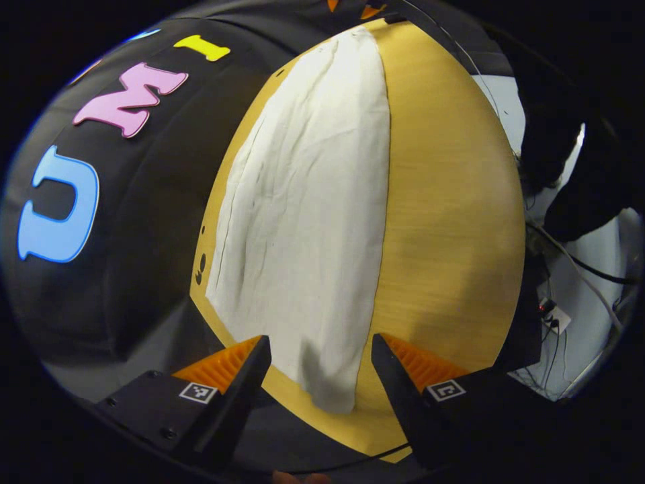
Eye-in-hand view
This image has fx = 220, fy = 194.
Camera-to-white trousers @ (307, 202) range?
23.1 centimetres
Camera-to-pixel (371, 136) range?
18.1 centimetres
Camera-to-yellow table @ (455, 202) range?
12.3 centimetres
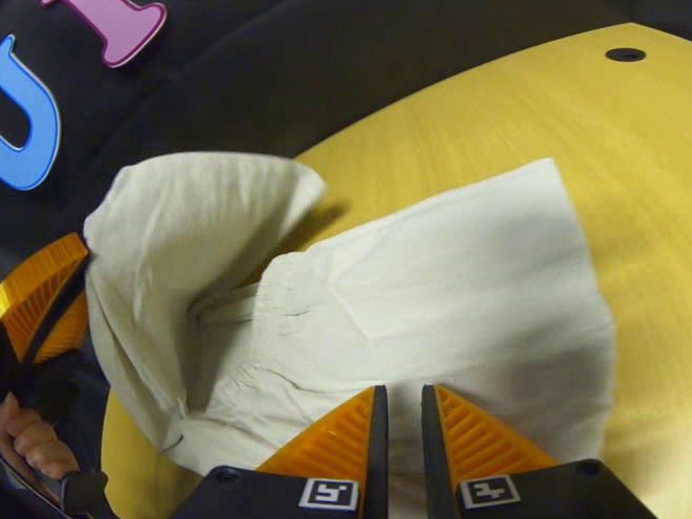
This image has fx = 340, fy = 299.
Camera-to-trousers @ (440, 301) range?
19.8 centimetres
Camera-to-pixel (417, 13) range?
31.4 centimetres
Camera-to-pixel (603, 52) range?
25.8 centimetres
